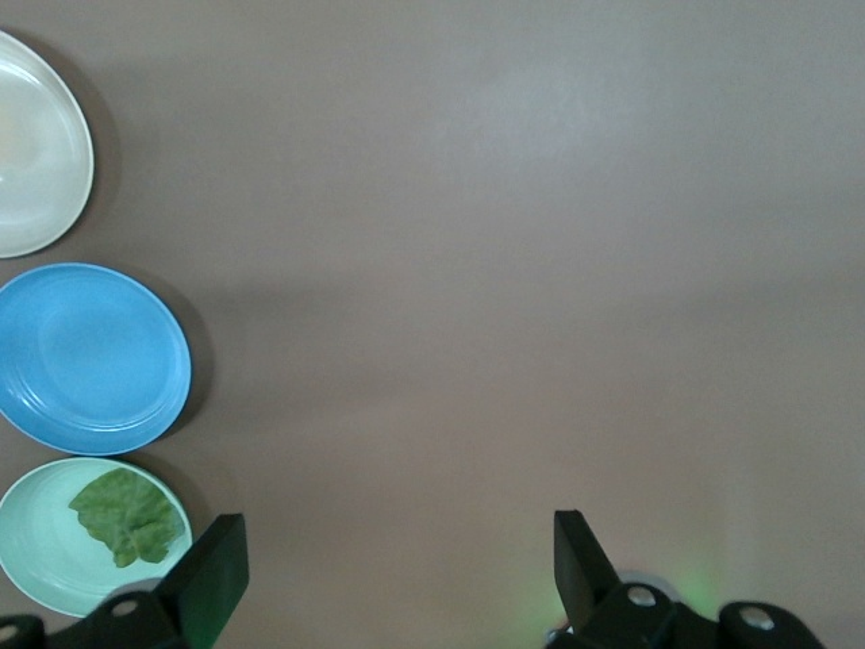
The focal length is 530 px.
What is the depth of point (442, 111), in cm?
50.3
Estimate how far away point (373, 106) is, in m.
0.50
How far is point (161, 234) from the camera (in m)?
0.51
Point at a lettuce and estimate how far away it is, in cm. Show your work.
Location: (129, 514)
Opposite edges: (97, 479), (163, 558)
Apparent size = sqrt((163 - 97)^2 + (558 - 479)^2) = 103 px
Physical size: about 11.1 cm
Distance = focal length * physical size / apparent size = 530 * 11.1 / 103 = 57.1 cm
